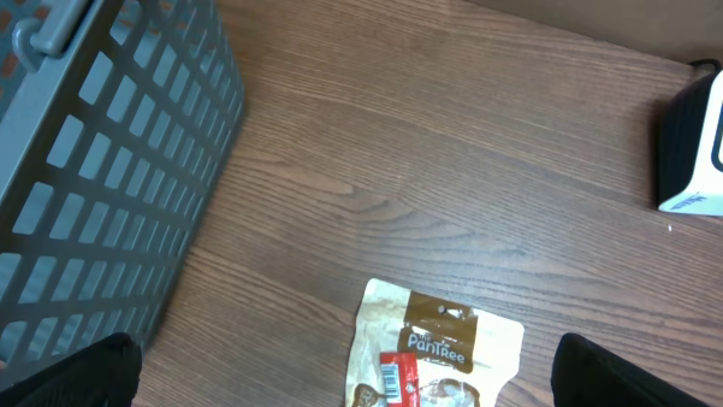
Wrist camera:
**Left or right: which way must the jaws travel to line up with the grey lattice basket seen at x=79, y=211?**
left

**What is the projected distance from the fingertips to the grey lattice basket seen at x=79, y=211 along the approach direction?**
123 mm

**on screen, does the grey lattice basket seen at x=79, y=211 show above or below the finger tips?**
above

